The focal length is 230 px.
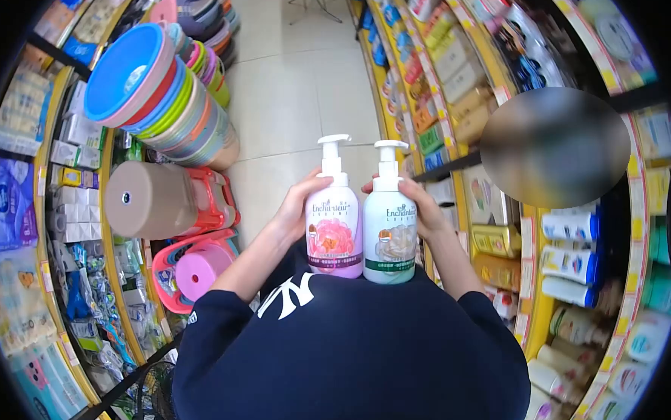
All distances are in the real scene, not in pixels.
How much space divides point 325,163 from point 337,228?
98mm

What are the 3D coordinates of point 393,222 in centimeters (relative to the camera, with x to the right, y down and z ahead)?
(7.4, 1.6, 29.0)

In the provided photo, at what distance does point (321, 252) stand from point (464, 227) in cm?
52.6

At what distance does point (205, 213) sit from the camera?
875 mm

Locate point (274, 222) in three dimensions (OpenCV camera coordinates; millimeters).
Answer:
(-82, 16, 301)

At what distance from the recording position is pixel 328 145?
0.321 m

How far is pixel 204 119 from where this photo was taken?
0.778m

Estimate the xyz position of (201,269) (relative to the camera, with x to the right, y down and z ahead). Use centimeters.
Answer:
(-54.5, 23.6, 80.3)

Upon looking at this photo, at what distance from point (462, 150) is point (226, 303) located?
0.700m

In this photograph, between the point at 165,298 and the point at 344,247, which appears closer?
the point at 344,247

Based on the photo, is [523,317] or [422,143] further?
[422,143]

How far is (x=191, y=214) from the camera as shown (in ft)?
2.423

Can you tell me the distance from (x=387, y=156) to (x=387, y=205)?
0.239 feet

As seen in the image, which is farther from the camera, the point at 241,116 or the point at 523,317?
the point at 241,116

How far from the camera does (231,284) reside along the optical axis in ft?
1.004

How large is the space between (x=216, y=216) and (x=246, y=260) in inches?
31.63

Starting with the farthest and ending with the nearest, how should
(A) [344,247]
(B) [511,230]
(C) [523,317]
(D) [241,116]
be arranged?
1. (D) [241,116]
2. (B) [511,230]
3. (C) [523,317]
4. (A) [344,247]

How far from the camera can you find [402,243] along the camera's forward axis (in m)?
0.293

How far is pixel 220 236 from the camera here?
1.093m

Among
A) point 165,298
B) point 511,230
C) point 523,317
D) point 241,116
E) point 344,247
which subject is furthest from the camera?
point 241,116

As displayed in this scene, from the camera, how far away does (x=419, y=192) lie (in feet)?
0.952

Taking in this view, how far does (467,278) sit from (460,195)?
390 millimetres

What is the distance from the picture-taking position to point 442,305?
8.85 inches
